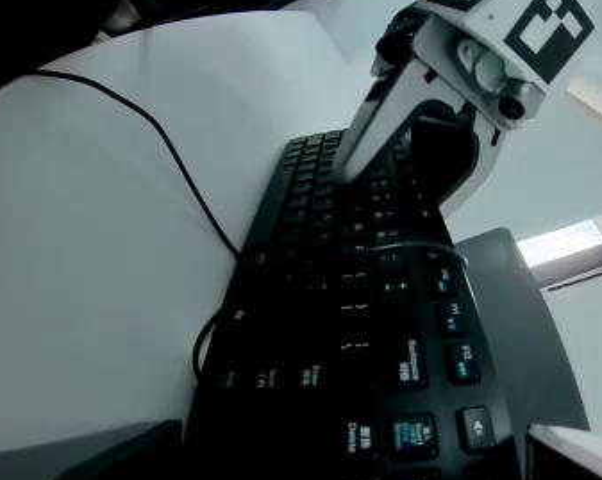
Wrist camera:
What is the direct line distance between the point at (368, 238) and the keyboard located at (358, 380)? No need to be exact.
Around 0.07 m
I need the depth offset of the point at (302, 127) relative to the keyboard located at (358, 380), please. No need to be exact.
Around 0.24 m
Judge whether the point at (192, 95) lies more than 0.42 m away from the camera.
Nope
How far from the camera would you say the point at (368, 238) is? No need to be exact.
Around 0.14 m
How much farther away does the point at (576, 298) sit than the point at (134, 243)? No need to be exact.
Around 0.35 m
